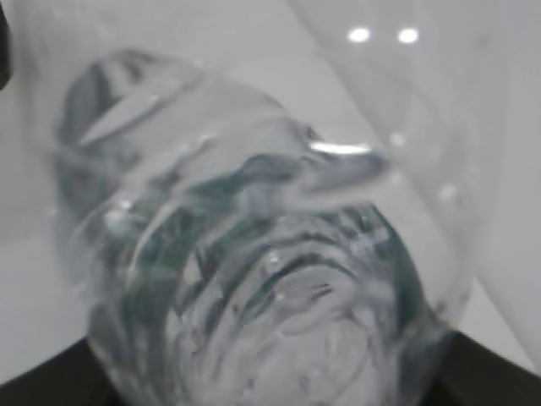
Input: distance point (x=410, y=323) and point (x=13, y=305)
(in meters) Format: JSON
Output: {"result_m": 0.194}
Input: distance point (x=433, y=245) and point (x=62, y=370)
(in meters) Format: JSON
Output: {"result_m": 0.401}
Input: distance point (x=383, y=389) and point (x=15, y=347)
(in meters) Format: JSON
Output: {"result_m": 0.177}
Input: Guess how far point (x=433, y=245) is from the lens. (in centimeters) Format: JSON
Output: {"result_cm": 41.8}
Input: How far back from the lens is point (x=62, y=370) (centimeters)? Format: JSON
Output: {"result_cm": 6.8}
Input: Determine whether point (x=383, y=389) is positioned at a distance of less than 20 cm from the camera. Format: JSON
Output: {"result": true}
